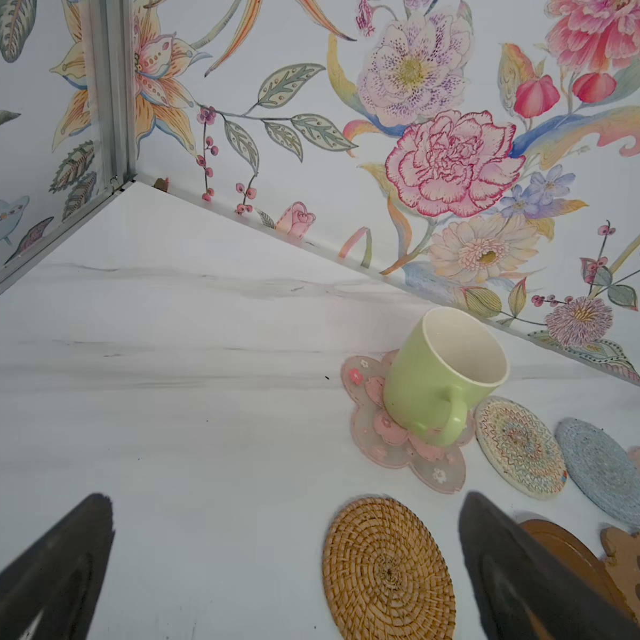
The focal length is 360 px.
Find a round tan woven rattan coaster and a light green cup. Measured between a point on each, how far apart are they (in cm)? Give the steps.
Round tan woven rattan coaster: pixel (389, 590), depth ≈ 27.0 cm
Light green cup: pixel (424, 407), depth ≈ 32.4 cm
Offset across the image ≈ 12.4 cm
Depth offset = 32.4 - 27.0 = 5.4 cm
Straight-line distance = √(offset across the image² + depth offset²) = √(12.4² + 5.4²) = 13.5 cm
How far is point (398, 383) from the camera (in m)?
0.347
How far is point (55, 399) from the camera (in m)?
0.296
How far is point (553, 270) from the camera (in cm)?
51.1
